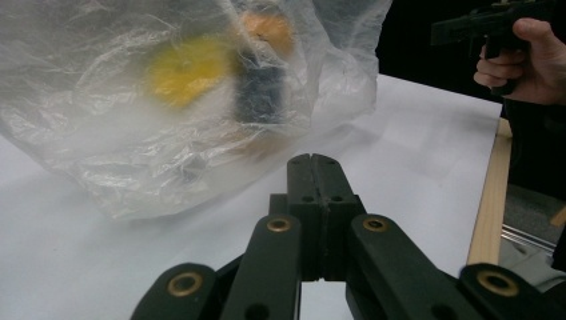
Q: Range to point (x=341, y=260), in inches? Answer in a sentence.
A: Point (x=341, y=260) is at a depth of 3.2 in.
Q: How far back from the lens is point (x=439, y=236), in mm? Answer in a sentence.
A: Along the camera's viewing axis, point (x=439, y=236) is 241 mm out.
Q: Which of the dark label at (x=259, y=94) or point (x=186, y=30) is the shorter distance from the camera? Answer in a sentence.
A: Weighing the dark label at (x=259, y=94) against point (x=186, y=30) for camera distance, the nearer is point (x=186, y=30).
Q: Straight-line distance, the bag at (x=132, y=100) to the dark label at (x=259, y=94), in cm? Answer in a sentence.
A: The actual distance between the bag at (x=132, y=100) and the dark label at (x=259, y=94) is close to 9.7 cm.
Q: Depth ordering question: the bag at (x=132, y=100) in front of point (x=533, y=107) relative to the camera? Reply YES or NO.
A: YES
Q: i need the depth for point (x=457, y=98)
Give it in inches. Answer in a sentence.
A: Point (x=457, y=98) is at a depth of 20.1 in.
